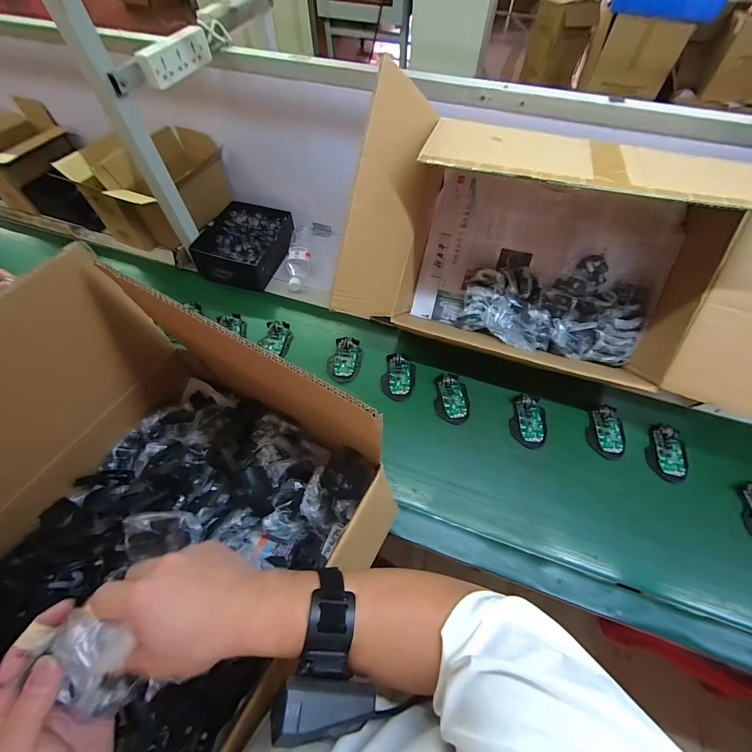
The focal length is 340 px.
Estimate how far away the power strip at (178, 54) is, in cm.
64.2
